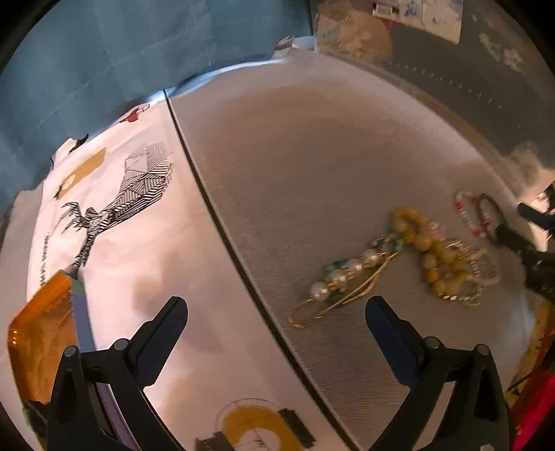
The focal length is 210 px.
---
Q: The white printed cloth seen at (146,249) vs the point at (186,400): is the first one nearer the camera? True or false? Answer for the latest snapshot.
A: false
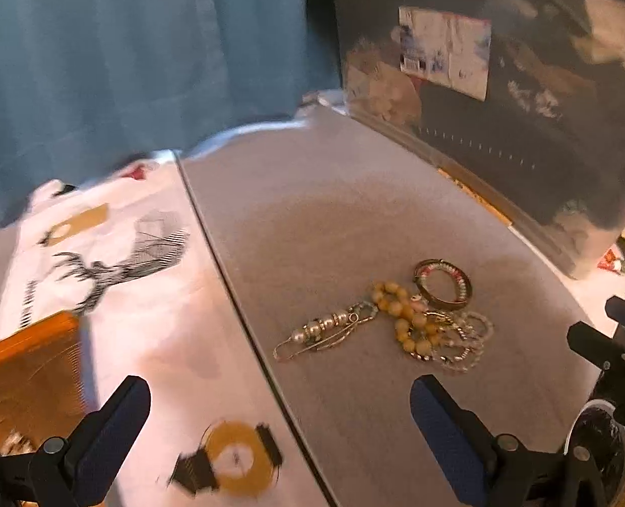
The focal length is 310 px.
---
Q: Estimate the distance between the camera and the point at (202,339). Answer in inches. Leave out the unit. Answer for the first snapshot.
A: 4.7
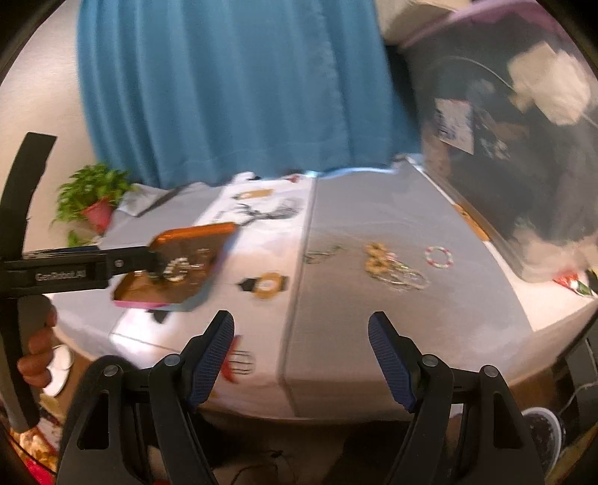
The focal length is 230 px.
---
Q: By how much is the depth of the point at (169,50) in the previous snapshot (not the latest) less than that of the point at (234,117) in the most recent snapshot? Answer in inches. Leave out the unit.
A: 12.8
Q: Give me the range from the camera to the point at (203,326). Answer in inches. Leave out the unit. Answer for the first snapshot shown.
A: 4.8
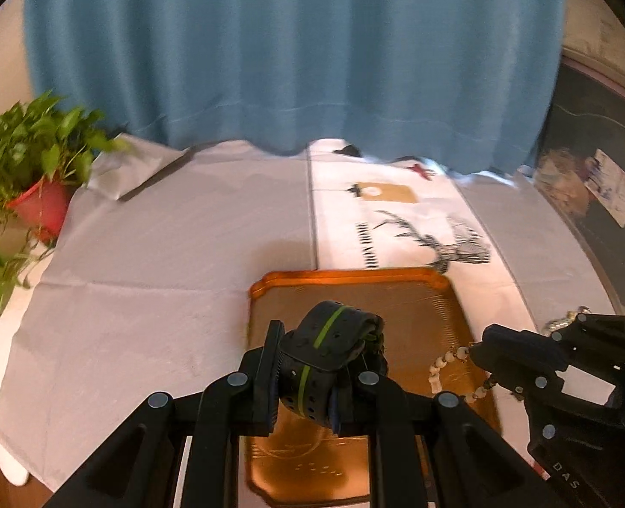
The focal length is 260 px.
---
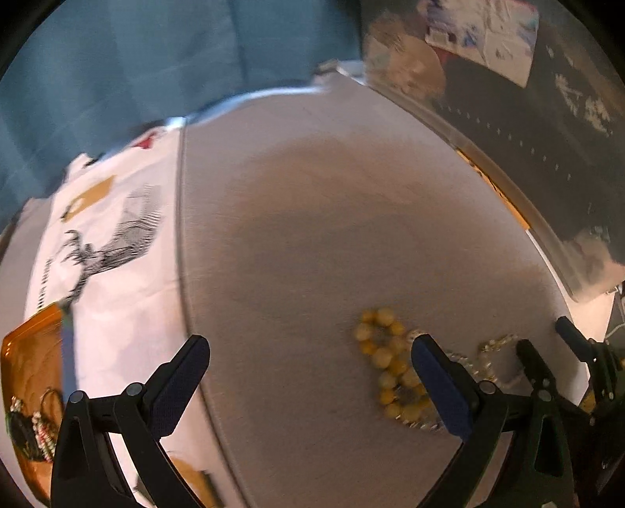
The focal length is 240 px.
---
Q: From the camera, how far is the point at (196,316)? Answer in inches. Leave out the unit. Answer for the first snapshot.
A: 5.0
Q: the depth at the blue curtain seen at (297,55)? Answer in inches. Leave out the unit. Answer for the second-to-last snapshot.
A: 14.9
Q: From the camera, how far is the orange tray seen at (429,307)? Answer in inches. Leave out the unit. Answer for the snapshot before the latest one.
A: 11.9
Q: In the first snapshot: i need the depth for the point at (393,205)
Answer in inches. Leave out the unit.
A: 6.2
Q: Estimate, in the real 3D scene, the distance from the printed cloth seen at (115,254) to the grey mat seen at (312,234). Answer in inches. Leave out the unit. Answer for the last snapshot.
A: 8.1
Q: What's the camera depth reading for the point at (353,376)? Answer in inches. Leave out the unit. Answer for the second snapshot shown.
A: 8.8
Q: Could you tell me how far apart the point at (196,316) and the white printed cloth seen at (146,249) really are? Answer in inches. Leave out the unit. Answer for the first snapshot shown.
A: 2.8
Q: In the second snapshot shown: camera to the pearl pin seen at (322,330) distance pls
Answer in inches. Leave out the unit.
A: 9.9
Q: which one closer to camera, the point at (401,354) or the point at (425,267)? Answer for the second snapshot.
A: point at (401,354)
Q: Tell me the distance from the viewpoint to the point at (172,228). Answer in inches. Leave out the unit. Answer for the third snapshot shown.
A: 23.5
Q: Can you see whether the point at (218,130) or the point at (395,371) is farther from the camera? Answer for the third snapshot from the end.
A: point at (218,130)
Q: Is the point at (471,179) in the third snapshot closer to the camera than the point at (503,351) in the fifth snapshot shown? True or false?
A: false
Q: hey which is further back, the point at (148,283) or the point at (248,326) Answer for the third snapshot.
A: point at (148,283)
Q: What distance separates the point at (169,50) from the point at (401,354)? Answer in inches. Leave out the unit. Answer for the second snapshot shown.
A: 19.1
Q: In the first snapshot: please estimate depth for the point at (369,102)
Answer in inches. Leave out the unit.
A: 9.3
